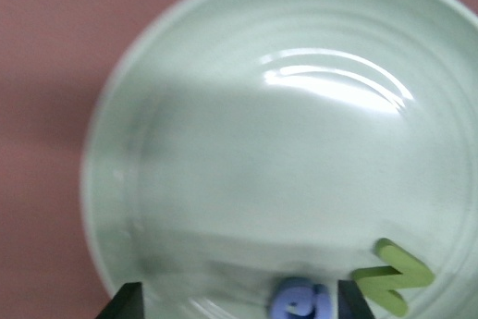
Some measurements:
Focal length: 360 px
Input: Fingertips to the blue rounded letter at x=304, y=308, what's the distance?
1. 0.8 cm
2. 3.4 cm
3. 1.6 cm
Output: 2. 3.4 cm
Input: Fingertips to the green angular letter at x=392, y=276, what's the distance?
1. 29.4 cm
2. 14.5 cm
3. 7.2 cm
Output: 3. 7.2 cm
